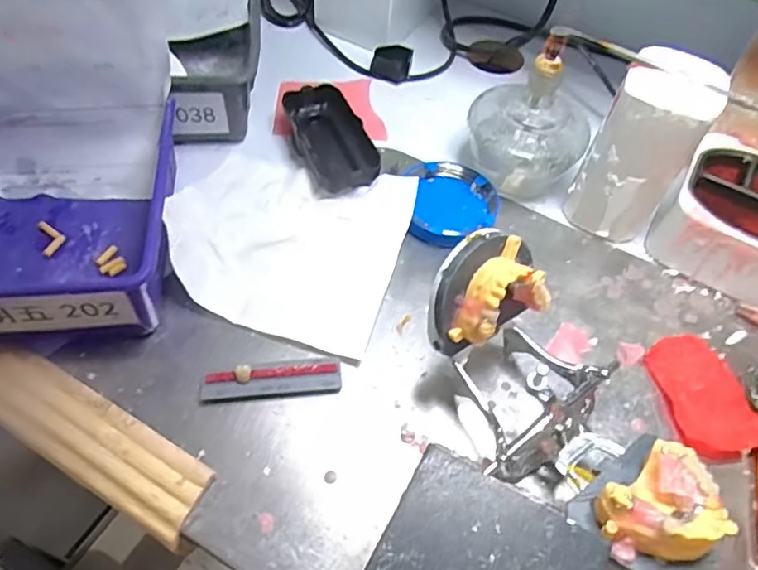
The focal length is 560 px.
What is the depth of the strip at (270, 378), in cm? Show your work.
Edges: (200, 386), (341, 374)
Real span ≈ 8.6 cm
Span in the image = √((341 − 200)² + (386 − 374)²) = 142 px
Depth = focal length × real span / span in the image = 560 × 8.6 / 142 = 33.9 cm
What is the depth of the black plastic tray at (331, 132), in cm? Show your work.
Edges: (302, 87), (359, 188)
Real span ≈ 9.6 cm
Span in the image = √((359 − 302)² + (188 − 87)²) = 116 px
Depth = focal length × real span / span in the image = 560 × 9.6 / 116 = 46.3 cm
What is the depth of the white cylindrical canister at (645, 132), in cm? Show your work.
Edges: (695, 56), (603, 238)
Real span ≈ 14.6 cm
Span in the image = √((695 − 603)² + (238 − 56)²) = 204 px
Depth = focal length × real span / span in the image = 560 × 14.6 / 204 = 40.1 cm
